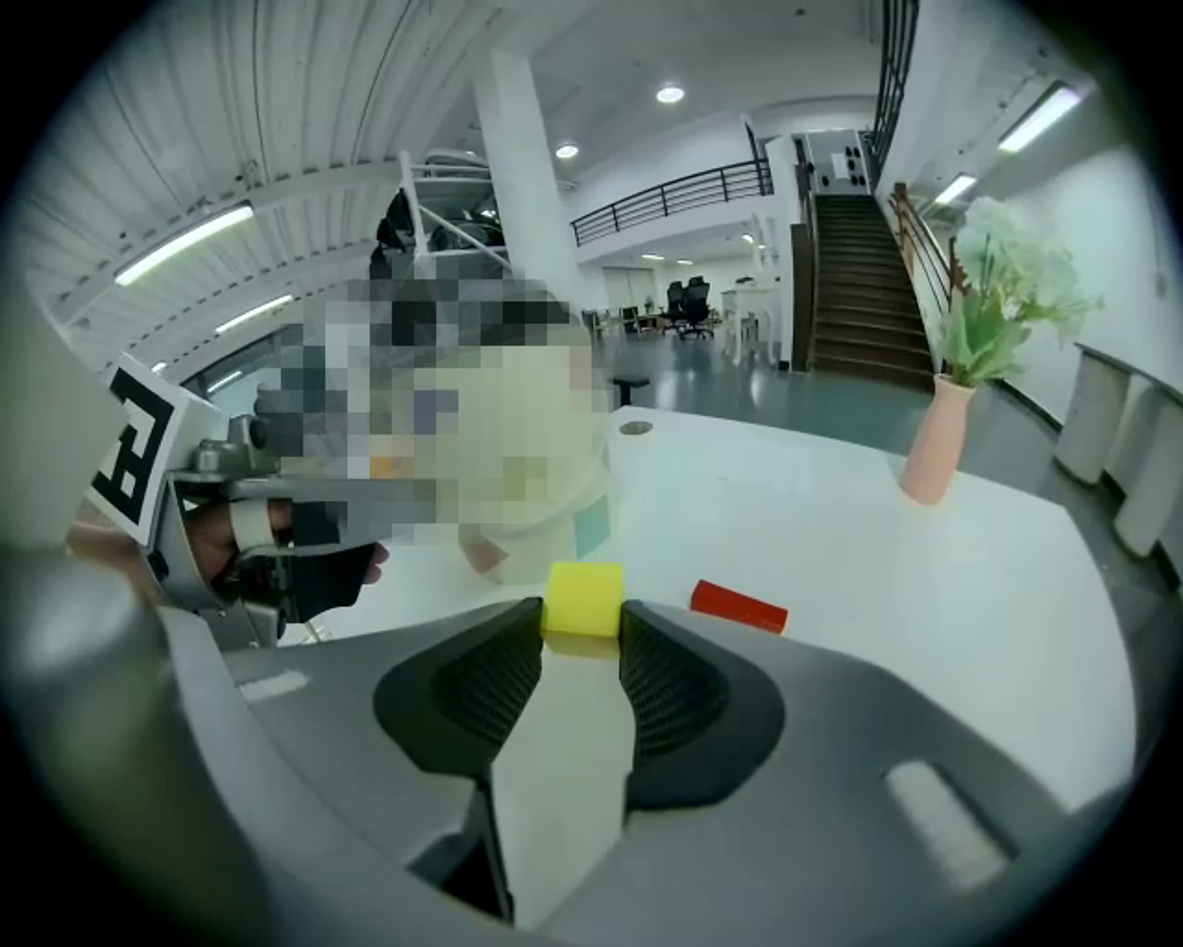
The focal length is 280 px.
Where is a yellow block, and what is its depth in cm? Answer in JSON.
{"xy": [585, 598], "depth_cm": 9.7}
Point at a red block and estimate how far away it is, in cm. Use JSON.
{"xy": [740, 605], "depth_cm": 14.7}
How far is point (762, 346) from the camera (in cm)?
272.1
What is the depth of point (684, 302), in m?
4.278
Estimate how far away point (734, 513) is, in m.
0.254
